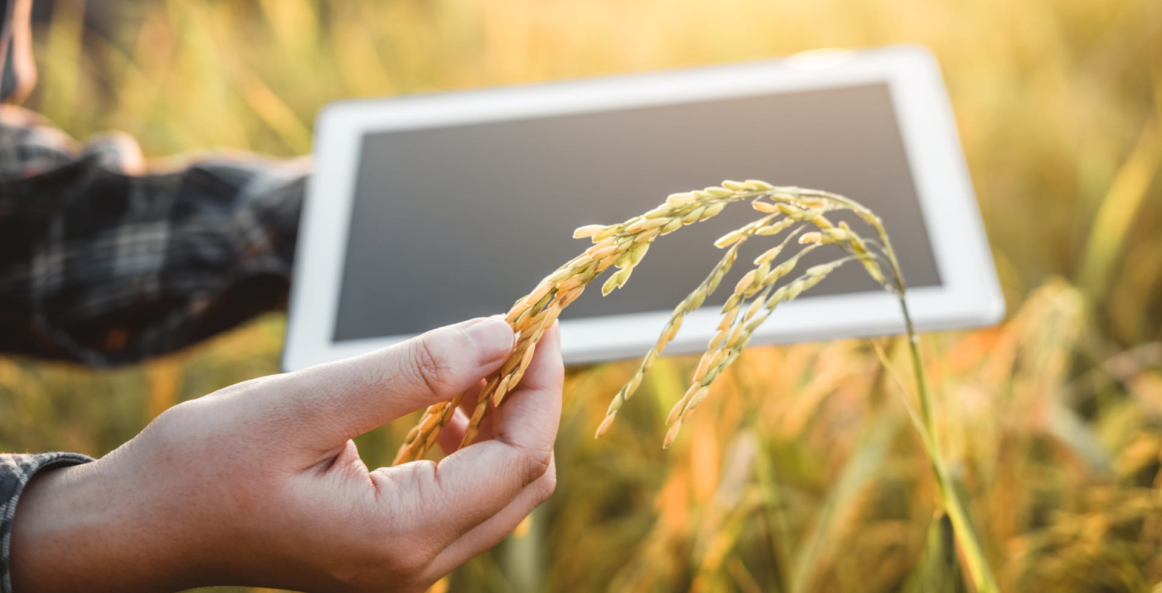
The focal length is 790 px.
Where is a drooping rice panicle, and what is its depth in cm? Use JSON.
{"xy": [632, 253], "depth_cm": 23.2}
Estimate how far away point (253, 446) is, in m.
0.254
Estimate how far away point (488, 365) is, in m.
0.259
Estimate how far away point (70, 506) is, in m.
0.263
